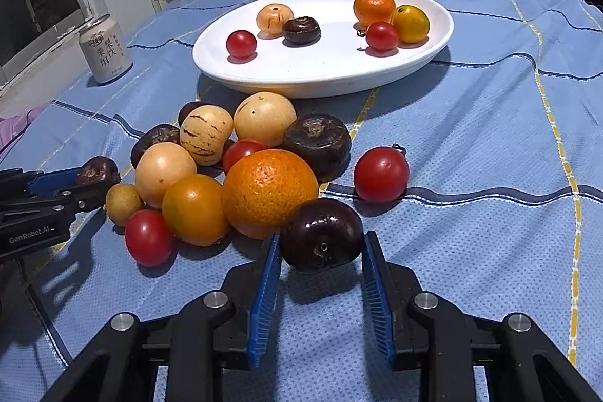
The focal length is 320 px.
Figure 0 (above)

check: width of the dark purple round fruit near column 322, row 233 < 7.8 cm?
yes
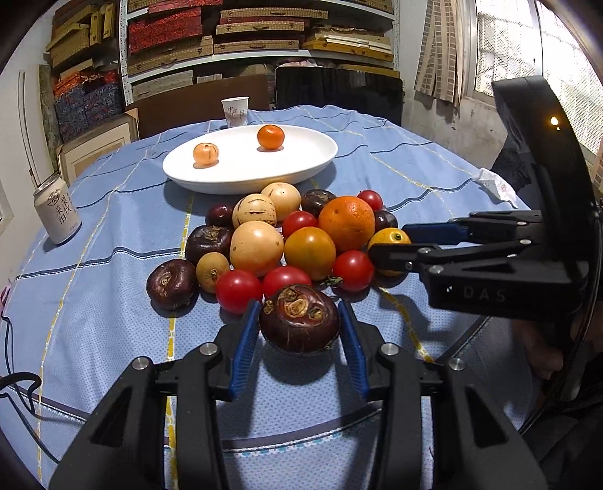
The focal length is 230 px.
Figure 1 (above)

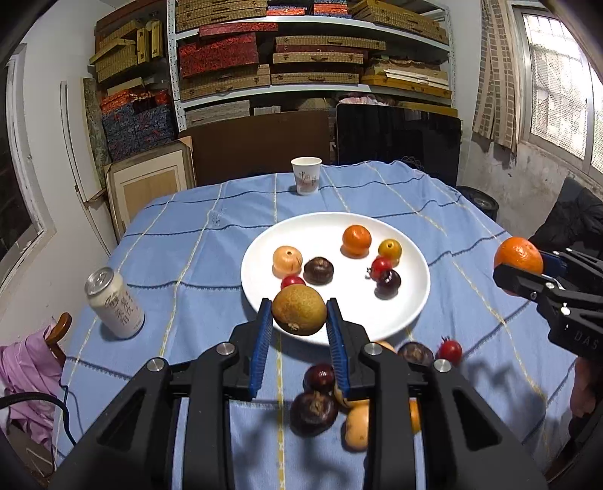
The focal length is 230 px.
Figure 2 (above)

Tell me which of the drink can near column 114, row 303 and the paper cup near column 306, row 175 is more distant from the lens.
the paper cup
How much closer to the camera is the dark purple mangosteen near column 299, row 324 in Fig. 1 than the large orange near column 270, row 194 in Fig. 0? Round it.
3 cm
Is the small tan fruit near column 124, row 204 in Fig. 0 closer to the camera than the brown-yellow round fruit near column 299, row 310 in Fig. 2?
no
